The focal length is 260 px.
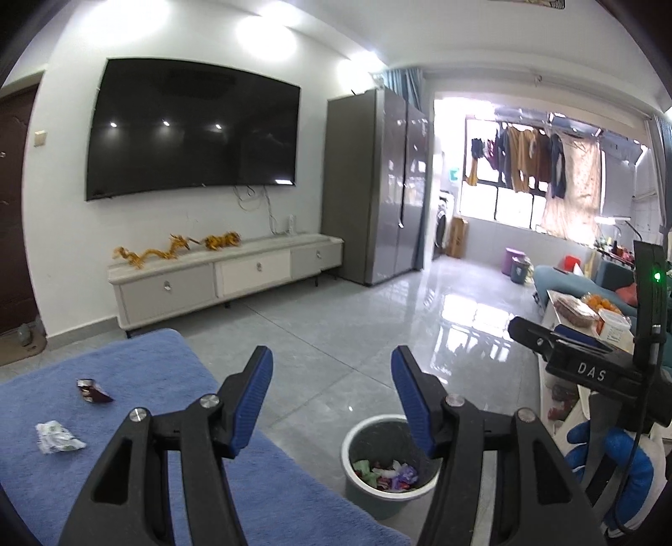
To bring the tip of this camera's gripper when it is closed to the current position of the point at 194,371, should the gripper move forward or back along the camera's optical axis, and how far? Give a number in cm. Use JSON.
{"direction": "forward", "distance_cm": 28.1}

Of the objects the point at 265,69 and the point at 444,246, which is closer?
the point at 265,69

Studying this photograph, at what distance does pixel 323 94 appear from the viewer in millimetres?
1953

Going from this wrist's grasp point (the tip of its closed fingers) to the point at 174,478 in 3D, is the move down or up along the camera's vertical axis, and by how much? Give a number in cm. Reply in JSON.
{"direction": "down", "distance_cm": 21.0}

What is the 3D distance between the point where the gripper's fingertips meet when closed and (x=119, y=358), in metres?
0.534

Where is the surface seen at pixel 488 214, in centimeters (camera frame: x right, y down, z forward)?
(241.1, -107.0, 339.0)

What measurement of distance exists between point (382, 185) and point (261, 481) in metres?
2.061

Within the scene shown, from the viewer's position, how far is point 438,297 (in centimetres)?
214.4

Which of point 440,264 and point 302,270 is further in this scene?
point 440,264

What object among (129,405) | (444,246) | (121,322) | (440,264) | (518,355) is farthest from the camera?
(444,246)

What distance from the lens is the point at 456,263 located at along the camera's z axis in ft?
11.295

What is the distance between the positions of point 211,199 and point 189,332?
0.874 m

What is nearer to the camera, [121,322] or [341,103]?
[121,322]

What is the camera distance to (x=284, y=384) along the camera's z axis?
1052 mm

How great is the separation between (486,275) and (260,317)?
292.7 centimetres

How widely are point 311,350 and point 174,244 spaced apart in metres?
1.018

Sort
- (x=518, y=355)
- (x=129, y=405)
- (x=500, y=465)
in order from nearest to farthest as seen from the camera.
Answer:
1. (x=500, y=465)
2. (x=129, y=405)
3. (x=518, y=355)

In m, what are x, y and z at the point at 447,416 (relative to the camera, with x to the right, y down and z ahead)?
(0.039, 0.045, 0.073)

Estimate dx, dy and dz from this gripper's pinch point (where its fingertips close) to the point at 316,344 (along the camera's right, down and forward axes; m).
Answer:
(-0.094, 0.299, 1.249)

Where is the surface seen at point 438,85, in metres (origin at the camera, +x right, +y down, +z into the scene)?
(1.192, -2.252, 2.108)

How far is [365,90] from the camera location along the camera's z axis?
174.0 centimetres

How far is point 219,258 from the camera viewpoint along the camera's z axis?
142.4 centimetres

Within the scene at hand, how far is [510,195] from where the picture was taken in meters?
3.096

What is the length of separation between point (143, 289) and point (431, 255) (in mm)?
2933

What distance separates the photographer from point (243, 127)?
1464mm

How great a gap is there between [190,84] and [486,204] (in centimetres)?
400.7

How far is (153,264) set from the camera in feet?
3.876
